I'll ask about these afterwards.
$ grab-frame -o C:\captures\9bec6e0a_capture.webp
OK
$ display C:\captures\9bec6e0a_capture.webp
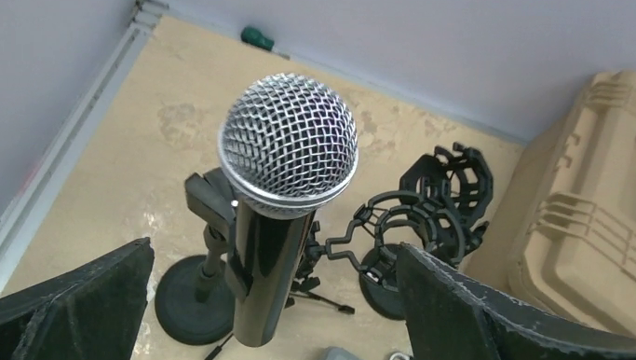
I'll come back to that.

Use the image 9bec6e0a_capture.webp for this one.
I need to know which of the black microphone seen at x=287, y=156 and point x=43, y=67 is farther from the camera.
Point x=43, y=67 is further.
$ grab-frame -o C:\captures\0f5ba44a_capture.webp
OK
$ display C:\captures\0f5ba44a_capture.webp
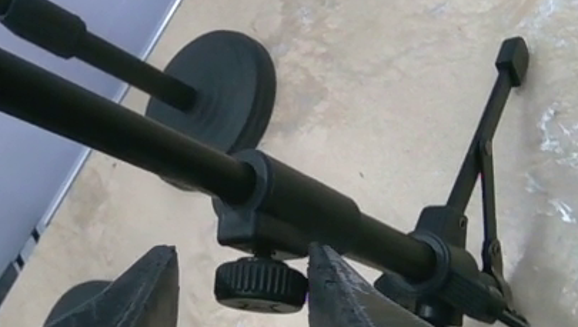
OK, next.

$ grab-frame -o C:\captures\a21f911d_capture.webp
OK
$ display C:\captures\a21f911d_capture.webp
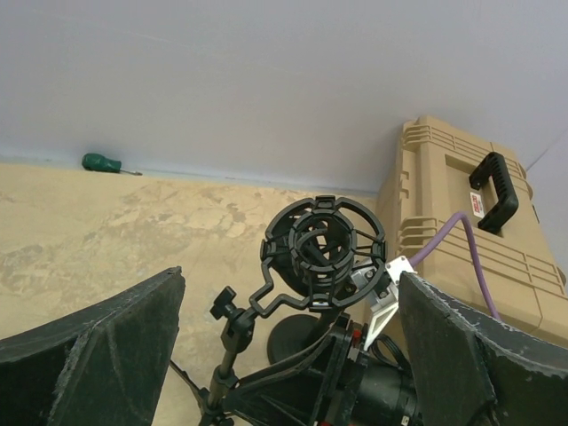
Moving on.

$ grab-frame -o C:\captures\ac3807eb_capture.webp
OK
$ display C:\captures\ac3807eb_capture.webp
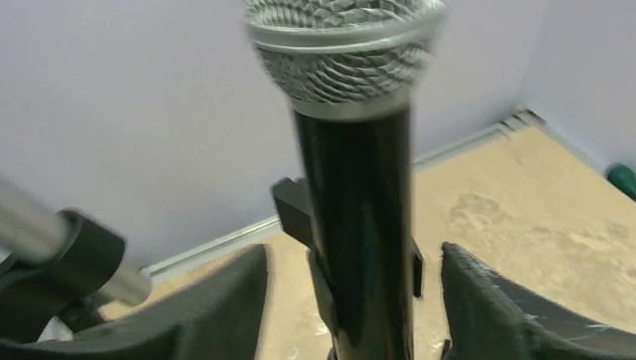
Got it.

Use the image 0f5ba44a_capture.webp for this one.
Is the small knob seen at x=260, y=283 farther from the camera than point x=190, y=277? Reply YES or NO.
NO
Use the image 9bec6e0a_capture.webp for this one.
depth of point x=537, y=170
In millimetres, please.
It's 629 millimeters away.
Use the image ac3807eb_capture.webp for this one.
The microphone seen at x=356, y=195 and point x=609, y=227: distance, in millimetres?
Approximately 556 millimeters.
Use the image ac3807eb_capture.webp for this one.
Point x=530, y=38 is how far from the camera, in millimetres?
I'd say 651 millimeters.
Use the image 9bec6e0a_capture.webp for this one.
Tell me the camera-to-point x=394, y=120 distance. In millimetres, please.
732 millimeters.
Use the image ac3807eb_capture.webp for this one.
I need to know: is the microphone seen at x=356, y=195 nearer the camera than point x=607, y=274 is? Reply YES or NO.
YES
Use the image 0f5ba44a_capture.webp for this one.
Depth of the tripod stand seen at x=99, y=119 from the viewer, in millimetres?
It's roughly 132 millimeters from the lens.
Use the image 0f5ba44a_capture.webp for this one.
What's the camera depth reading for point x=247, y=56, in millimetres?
It's roughly 389 millimeters from the lens.
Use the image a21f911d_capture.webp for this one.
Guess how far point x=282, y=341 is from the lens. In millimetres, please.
I'd say 539 millimeters.
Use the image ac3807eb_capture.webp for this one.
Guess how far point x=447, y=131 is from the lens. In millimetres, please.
704 millimeters from the camera.
